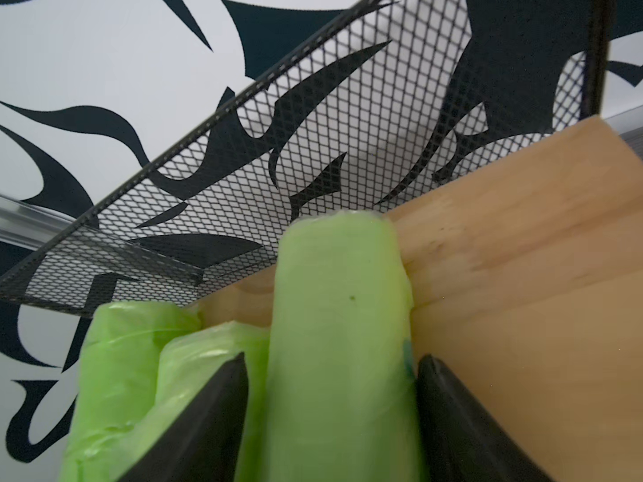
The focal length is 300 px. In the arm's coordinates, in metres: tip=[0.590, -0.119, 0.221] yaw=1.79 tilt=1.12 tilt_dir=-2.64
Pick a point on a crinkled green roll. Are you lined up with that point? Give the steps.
Crinkled green roll: at (192, 357)
Going straight down, the gripper lands at: (326, 378)
Error right in the image ≈ -0.046 m
Error up in the image ≈ 0.007 m
Image right, in the arm's axes = (cos(yaw), sin(yaw)) = (cos(1.79), sin(1.79)) = (-0.217, 0.976)
Image up, in the arm's axes = (-sin(yaw), cos(yaw)) = (-0.976, -0.217)
Move = error right · image right + error up · image up = -0.046 · (-0.217, 0.976) + 0.007 · (-0.976, -0.217) = (0.003, -0.046) m
Target = tip + move = (0.590, -0.119) + (0.003, -0.046) = (0.593, -0.165) m
Distance to move = √(0.003² + (-0.046)²) = 0.046 m
Lined up (within 0.02 m)? 0.046 ≥ 0.02, so no
